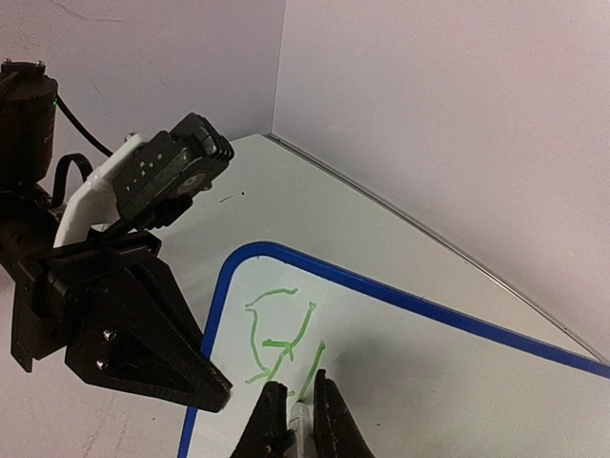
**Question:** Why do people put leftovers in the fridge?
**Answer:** The cold slows the growth of germs, so the food stays safe to eat for longer.

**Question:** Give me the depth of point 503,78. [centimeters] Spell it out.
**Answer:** Thirty-four centimetres.

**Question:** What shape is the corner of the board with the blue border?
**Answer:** The corner is rounded.

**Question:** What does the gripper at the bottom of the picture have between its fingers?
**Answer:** A slim white object, likely a marker

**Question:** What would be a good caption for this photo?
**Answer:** Two black robot grippers work over a blue-edged white board with green lines drawn on it.

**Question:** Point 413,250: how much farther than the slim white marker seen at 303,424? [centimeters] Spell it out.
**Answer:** Thirty-eight centimetres.

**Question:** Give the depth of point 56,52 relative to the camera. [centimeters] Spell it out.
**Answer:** Thirty-two centimetres.

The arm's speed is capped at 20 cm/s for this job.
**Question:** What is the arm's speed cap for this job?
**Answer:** 20 cm/s

